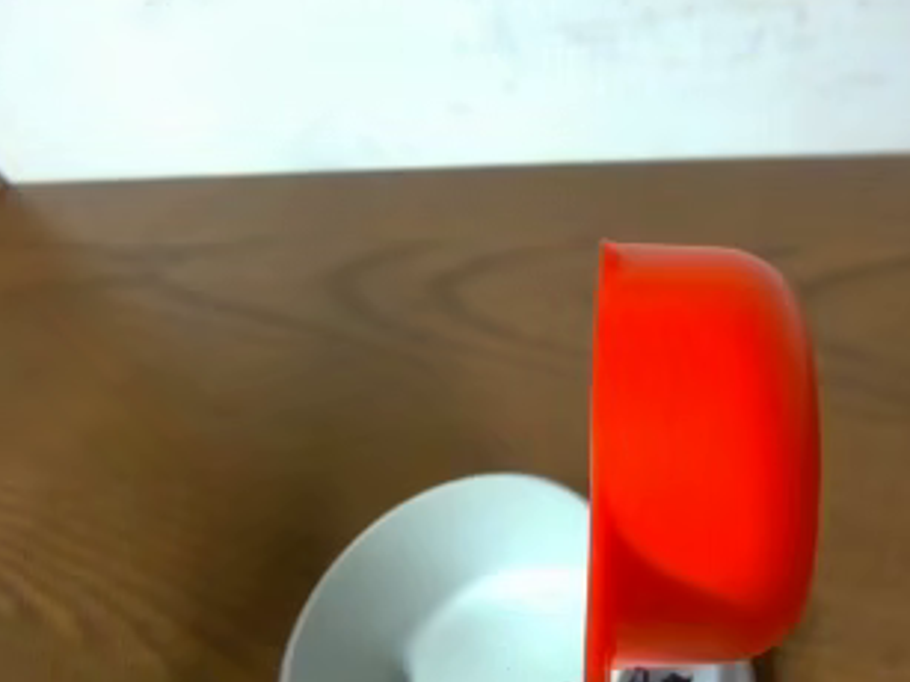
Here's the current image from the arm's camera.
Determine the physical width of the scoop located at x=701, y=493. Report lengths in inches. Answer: 1 inch
